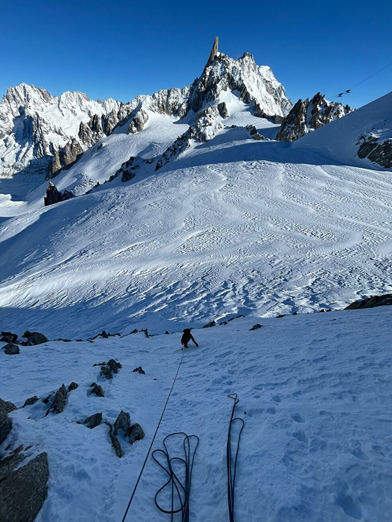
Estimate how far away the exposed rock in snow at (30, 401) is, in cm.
447.3
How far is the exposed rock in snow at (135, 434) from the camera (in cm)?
395.3
